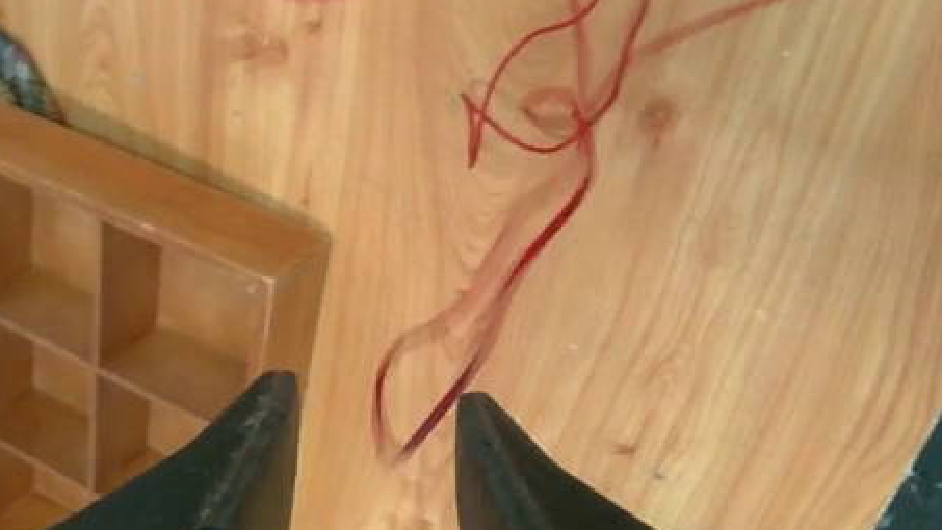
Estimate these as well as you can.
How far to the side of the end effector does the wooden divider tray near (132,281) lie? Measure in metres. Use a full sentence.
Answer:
The arm's lateral step to align the jaws with the wooden divider tray near (132,281) is 0.120 metres to the left.
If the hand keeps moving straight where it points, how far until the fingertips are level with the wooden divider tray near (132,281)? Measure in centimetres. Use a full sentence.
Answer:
The approach-axis offset between the TCP and the wooden divider tray near (132,281) is 19.2 centimetres.
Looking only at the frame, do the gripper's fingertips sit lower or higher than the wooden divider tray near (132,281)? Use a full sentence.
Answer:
In the frame, the gripper's fingertips appear lower than the wooden divider tray near (132,281).
